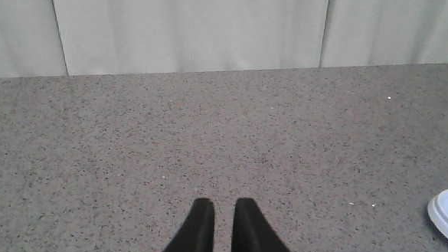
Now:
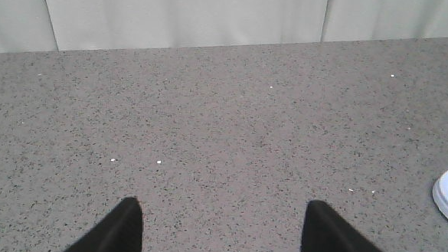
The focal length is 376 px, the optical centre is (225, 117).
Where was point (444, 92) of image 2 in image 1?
[440, 113]
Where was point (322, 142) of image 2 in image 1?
[323, 158]
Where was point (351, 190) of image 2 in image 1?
[351, 203]
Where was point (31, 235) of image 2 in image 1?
[39, 246]
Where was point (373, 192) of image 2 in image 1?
[373, 206]
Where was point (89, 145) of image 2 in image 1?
[96, 161]
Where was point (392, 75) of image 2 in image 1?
[389, 97]
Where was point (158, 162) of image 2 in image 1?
[163, 176]
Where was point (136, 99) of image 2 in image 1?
[142, 119]
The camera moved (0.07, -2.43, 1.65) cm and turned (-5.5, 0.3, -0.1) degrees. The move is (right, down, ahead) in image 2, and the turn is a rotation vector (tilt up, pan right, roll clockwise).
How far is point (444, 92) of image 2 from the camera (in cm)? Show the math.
Match in image 1: (440, 113)
Lens distortion: small
With the camera's turn undone = (440, 113) rotated by (5.5, -0.3, 0.1) degrees = (439, 77)
Disparity in y = 77 − 92 = -15 px
Pixels from centre = 77 − 117 = -40 px
Depth = (focal length × move down − pixels from centre × move ahead) ÷ disparity = (376 × (-2.43) − (-40) × 1.65) ÷ (-15) = (-913.68 − (-66)) ÷ (-15) = -847.68 ÷ (-15) = 56.5 cm
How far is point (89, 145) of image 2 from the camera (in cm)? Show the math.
Match in image 1: (96, 161)
Lens distortion: small
With the camera's turn undone = (96, 161) rotated by (5.5, -0.3, 0.1) degrees = (95, 125)
Disparity in y = 125 − 145 = -20 px
Pixels from centre = 125 − 117 = 8 px
Depth = (focal length × move down − pixels from centre × move ahead) ÷ disparity = (376 × (-2.43) − 8 × 1.65) ÷ (-20) = (-913.68 − 13.2) ÷ (-20) = -926.88 ÷ (-20) = 46.3 cm
